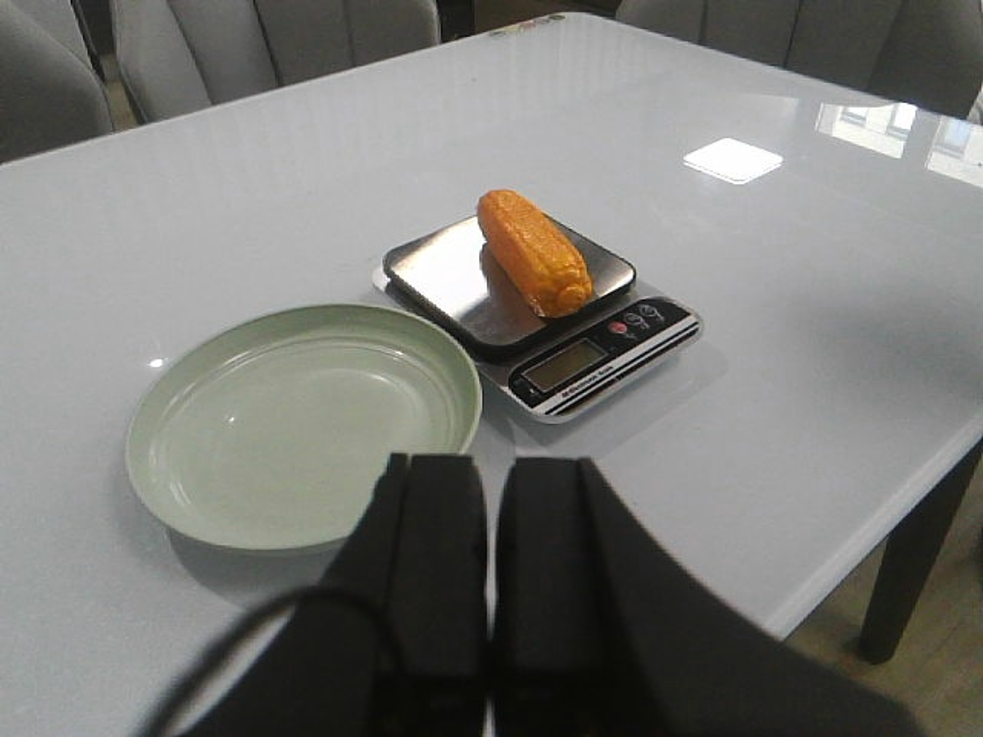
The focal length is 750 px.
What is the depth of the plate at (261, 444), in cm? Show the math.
Actual span ≈ 19.3 cm
Edge pixels: (161, 520), (432, 326)
Span in pixels = √((432 - 161)² + (520 - 326)²) = 333 px
Distance = focal length · actual span / span in pixels = 750 · 19.3 / 333 = 43.5 cm
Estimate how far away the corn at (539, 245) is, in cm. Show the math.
Actual span ≈ 4.3 cm
Edge pixels: (505, 270), (559, 231)
Span in pixels = √((559 - 505)² + (270 - 231)²) = 67 px
Distance = focal length · actual span / span in pixels = 750 · 4.3 / 67 = 48.1 cm
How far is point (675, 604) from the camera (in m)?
0.075
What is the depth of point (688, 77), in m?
0.920
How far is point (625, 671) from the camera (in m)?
0.070
